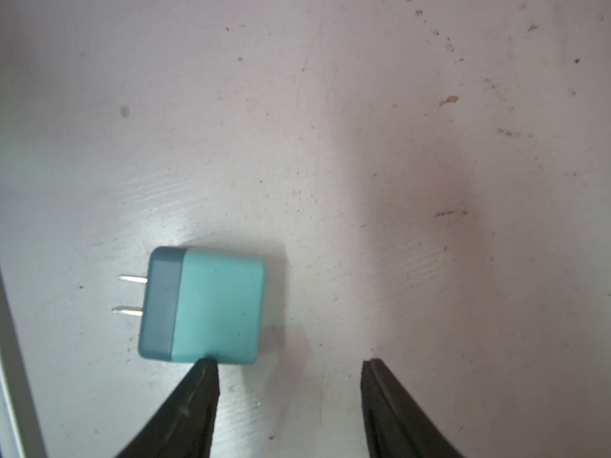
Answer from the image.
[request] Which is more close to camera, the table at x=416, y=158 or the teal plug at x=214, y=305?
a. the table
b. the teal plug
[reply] b.
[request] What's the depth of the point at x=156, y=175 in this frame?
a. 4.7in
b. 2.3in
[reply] a.
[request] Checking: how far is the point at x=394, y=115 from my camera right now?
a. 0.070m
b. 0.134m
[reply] b.
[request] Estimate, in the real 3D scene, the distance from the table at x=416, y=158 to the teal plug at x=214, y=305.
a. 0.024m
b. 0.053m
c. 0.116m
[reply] c.
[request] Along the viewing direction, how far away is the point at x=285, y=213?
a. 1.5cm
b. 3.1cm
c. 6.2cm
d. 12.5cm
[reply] d.
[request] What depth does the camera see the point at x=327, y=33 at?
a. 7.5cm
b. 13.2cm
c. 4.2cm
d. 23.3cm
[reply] b.
